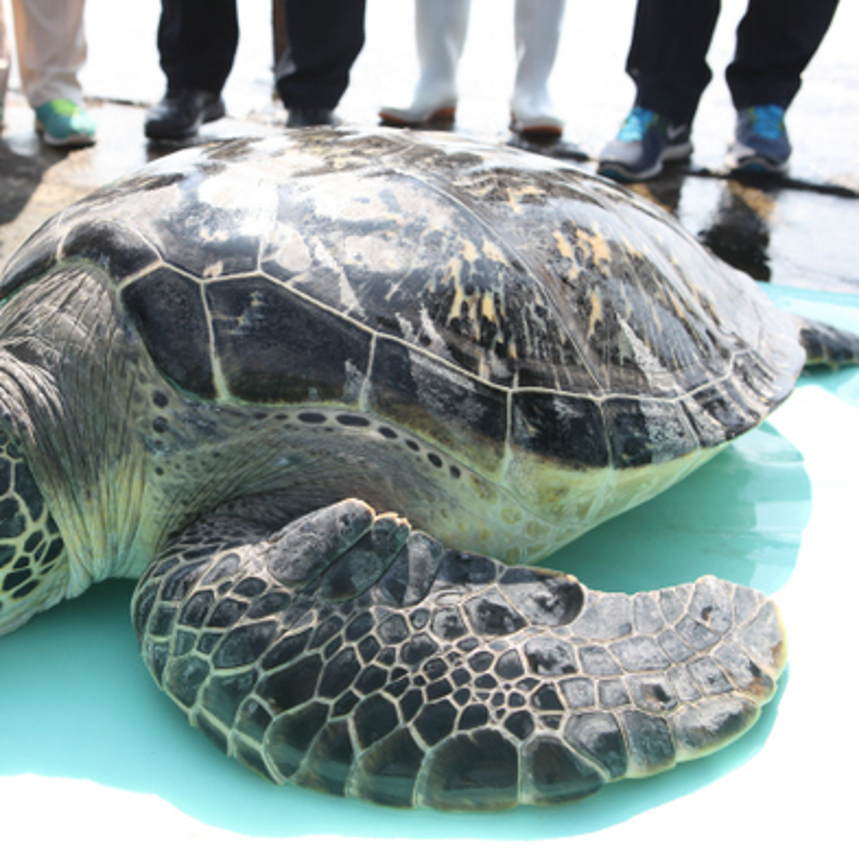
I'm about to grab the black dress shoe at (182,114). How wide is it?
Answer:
0.11 meters
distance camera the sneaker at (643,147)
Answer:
2.20 meters
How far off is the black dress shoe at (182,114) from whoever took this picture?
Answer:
2.45 meters
